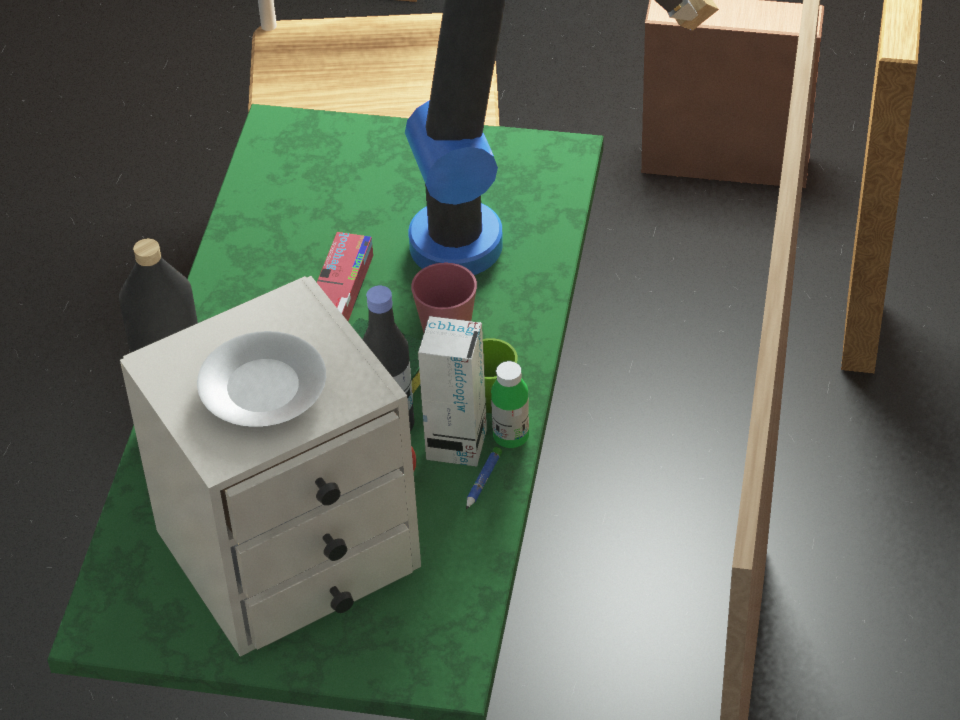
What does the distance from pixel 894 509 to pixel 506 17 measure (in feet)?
5.006

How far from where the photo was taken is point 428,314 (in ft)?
9.598

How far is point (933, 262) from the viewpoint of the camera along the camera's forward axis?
14.285ft

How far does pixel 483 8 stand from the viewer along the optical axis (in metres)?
2.780

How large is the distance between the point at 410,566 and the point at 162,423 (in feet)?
1.236

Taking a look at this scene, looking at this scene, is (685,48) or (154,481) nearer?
(154,481)

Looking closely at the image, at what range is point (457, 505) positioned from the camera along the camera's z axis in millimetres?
2801

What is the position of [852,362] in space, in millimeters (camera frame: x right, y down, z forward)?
(677, 5, 4149)

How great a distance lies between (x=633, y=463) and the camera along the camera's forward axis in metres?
4.037

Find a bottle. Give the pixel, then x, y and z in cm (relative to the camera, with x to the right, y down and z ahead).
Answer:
(510, 406), at (3.7, 5.7, 280.4)

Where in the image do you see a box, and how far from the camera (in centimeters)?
(453,390), 274.5 centimeters

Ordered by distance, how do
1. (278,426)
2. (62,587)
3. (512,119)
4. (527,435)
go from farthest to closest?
(512,119) → (62,587) → (527,435) → (278,426)

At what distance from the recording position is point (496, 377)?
111.82 inches

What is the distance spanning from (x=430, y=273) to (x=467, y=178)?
132mm

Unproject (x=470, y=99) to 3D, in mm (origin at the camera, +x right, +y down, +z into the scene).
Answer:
(-12, -328, 2878)

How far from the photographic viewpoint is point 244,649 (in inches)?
104.43

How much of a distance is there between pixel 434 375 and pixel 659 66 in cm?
175.2

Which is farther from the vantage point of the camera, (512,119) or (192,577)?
(512,119)

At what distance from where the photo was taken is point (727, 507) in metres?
3.962
